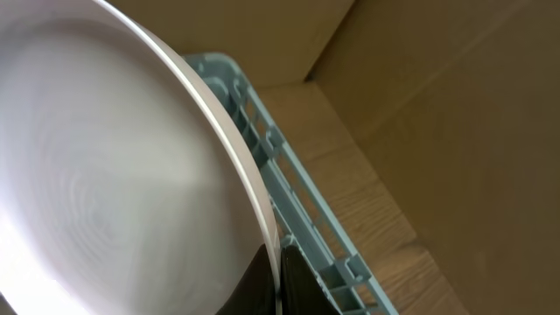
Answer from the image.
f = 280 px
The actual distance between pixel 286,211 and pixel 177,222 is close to 27.3 centimeters.
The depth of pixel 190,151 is 11.1 centimeters.
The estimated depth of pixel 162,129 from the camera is 11.3 centimeters.
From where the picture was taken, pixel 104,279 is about 16.1 centimeters away.
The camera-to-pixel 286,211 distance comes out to 39.1 centimeters.
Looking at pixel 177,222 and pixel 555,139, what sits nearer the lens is pixel 177,222.
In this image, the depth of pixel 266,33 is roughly 43.8 centimeters.
